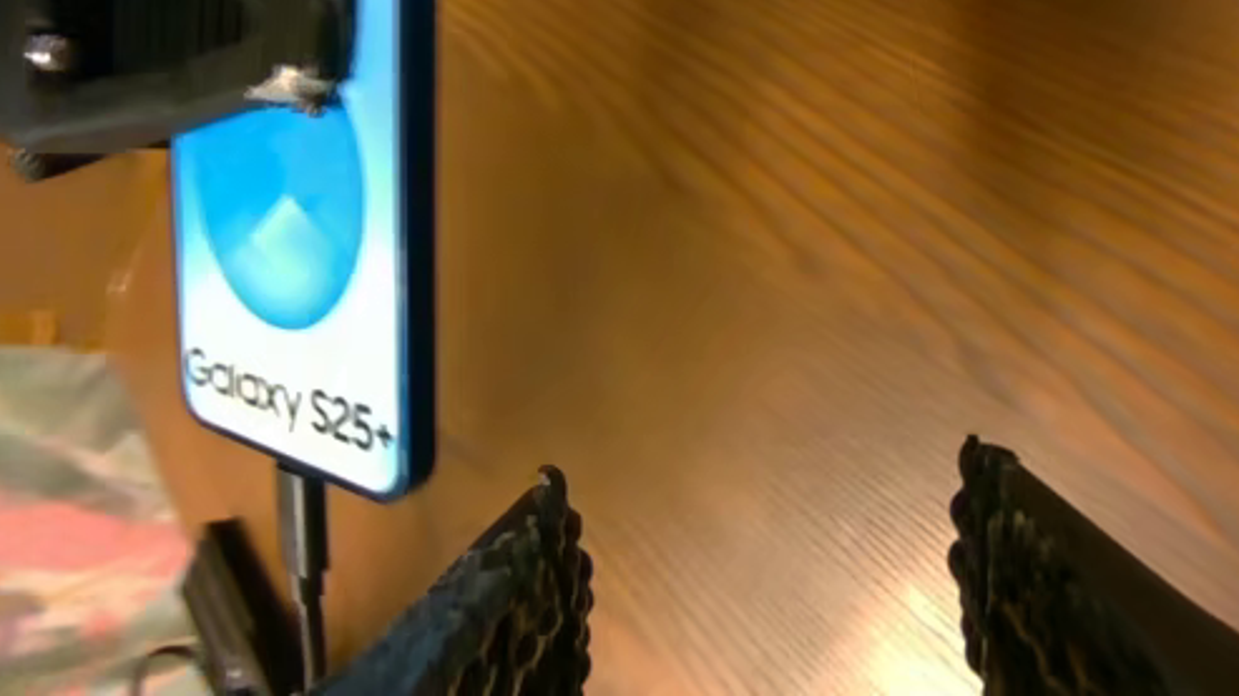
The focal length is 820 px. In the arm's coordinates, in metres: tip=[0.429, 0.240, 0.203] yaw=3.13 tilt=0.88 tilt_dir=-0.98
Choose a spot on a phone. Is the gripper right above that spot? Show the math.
Phone: pixel (305, 189)
Going straight down, the gripper lands at: (1108, 487)
Error right in the image ≈ -0.088 m
Error up in the image ≈ 0.054 m
Image right, in the arm's axes = (cos(yaw), sin(yaw)) = (cos(3.13), sin(3.13)) = (-1.000, 0.012)
Image up, in the arm's axes = (-sin(yaw), cos(yaw)) = (-0.012, -1.000)
Move = error right × image right + error up × image up = -0.088 × (-1.000, 0.012) + 0.054 × (-0.012, -1.000) = (0.087, -0.055) m
Target = tip + move = (0.429, 0.240) + (0.087, -0.055) = (0.516, 0.185) m
Length of the move = √(0.087² + (-0.055)²) = 0.103 m
Lined up (within 0.02 m)? 0.103 ≥ 0.02, so no
